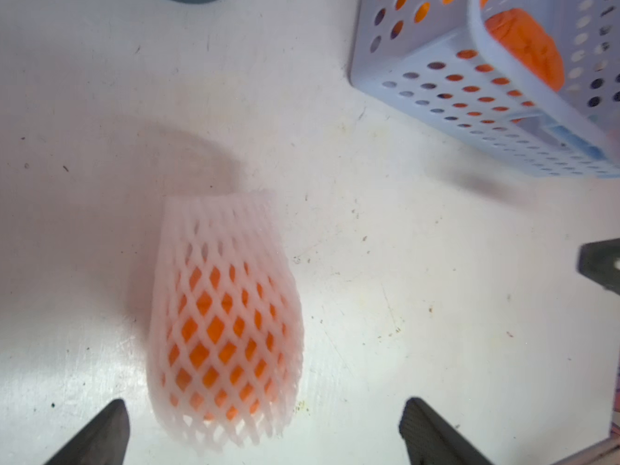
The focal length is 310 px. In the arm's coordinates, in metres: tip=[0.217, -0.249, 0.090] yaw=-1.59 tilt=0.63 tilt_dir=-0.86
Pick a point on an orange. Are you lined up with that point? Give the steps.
Orange: pixel (214, 353)
Where the gripper would land if lowered vertically: (240, 388)
Offset right in the picture ≈ -0.009 m
Offset up in the picture ≈ 0.013 m
Picture right, in the arm's axes = (cos(yaw), sin(yaw)) = (cos(-1.59), sin(-1.59)) = (-0.019, -1.000)
Picture up, in the arm's axes = (-sin(yaw), cos(yaw)) = (1.000, -0.019)
Move = offset right × picture right + offset up × picture up = -0.009 × (-0.019, -1.000) + 0.013 × (1.000, -0.019) = (0.013, 0.009) m
Goal = tip + move = (0.217, -0.249) + (0.013, 0.009) = (0.230, -0.240) m
Length of the move = √(0.013² + 0.009²) = 0.016 m
Lined up (within 0.02 m)? 0.016 < 0.02, so yes
